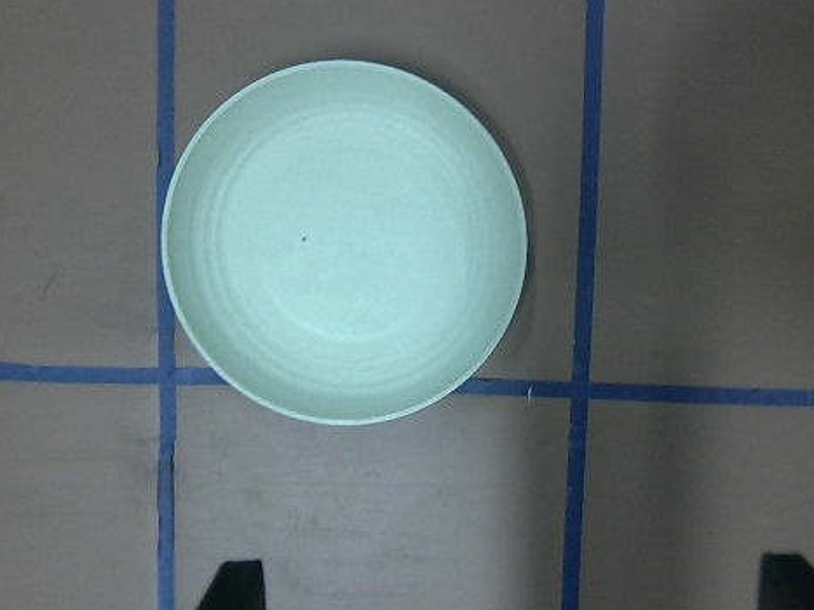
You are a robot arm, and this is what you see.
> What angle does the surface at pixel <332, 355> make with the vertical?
81°.
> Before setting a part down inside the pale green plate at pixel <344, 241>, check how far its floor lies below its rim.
22 mm.
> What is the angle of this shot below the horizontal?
82°.
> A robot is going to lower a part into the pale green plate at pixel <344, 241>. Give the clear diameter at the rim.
190 mm.
